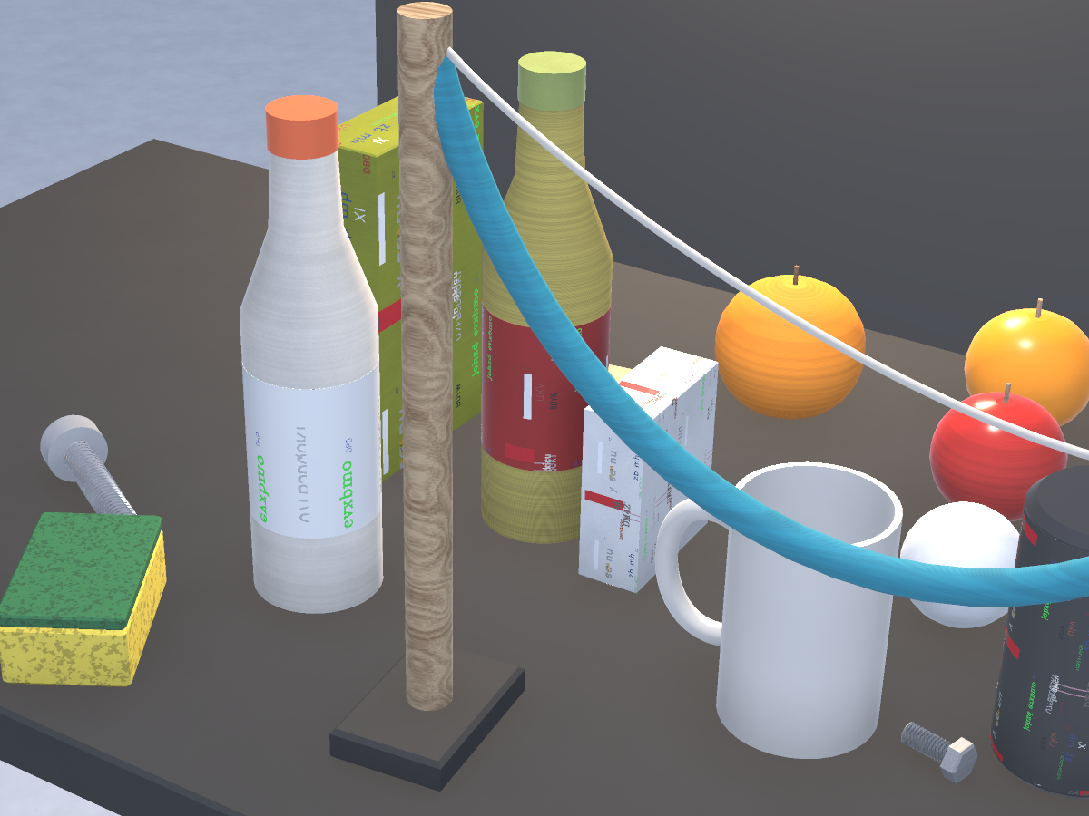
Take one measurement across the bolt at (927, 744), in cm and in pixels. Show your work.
True size ≈ 3.2 cm
Edge pixels: (902, 732), (972, 767)
Size in pixels = √((972 − 902)² + (767 − 732)²) = 78 px
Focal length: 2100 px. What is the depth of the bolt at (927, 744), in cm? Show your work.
Distance from the camera = focal length × true size ÷ size in pixels = 2100 × 3.2 ÷ 78 = 86.2 cm
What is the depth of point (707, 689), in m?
0.908
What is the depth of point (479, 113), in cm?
104.1
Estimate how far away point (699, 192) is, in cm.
158.6
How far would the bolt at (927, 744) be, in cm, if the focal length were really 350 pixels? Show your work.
Distance from the camera = focal length × true size ÷ size in pixels = 350 × 3.2 ÷ 78 = 14.4 cm
